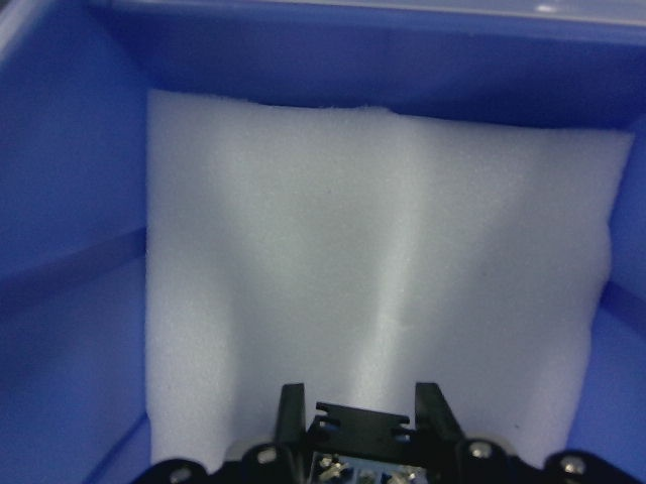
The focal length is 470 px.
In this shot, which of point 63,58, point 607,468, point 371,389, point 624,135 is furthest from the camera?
point 371,389

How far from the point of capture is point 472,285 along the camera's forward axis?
0.573 ft

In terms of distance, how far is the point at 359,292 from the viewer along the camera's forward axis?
0.591 feet

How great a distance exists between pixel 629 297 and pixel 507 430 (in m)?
0.069

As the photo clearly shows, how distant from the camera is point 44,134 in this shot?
127 mm

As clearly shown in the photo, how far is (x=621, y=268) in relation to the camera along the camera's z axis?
0.160m

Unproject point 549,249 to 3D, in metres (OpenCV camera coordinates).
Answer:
(0.081, 0.003, 0.168)

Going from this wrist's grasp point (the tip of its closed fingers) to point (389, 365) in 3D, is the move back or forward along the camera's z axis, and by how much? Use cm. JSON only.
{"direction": "forward", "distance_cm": 2.4}

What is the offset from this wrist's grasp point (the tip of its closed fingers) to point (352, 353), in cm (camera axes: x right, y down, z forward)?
(-0.1, -1.4, 2.5)

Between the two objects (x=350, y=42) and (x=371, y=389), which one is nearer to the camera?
(x=350, y=42)

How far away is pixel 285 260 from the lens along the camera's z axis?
181 mm

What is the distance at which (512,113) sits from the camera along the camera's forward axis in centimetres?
16.0

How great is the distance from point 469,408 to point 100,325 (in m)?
0.142

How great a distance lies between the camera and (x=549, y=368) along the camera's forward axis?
177mm

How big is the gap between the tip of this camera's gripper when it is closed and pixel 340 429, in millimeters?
20

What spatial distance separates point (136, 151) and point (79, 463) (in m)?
0.111

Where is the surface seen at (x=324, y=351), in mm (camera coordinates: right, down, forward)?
(0, 43, 186)

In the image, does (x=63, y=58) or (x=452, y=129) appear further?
(x=452, y=129)

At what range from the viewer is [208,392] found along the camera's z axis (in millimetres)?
196

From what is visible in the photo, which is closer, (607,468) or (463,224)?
(607,468)

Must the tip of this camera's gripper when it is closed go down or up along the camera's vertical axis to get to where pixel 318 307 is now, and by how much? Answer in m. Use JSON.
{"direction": "up", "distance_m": 0.032}

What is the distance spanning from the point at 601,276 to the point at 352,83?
0.111 meters

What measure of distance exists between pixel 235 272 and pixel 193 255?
0.018m

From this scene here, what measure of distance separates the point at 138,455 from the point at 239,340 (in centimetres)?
6.7

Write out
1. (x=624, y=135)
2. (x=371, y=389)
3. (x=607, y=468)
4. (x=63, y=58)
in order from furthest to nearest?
(x=371, y=389) → (x=624, y=135) → (x=63, y=58) → (x=607, y=468)

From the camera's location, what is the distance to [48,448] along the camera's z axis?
146 mm

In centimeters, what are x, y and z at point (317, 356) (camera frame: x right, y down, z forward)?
(-0.3, 4.6, 18.7)
